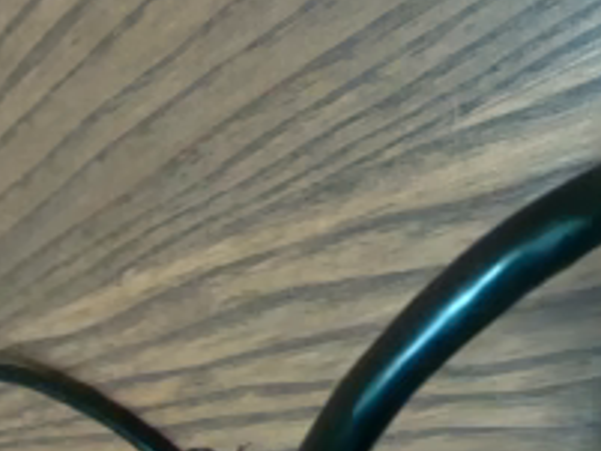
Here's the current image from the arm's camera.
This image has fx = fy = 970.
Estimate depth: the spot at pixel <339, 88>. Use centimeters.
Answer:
About 15.9 cm from the camera.
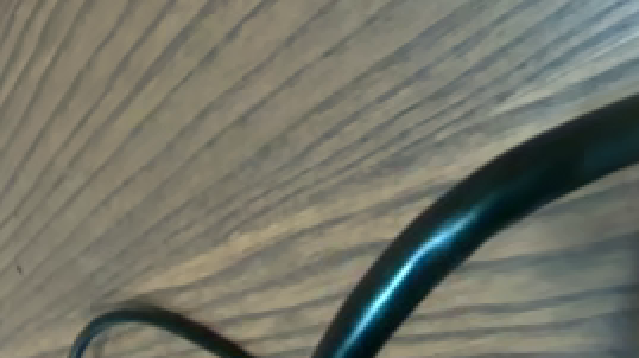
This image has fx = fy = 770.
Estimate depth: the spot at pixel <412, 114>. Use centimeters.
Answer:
About 15.9 cm from the camera.
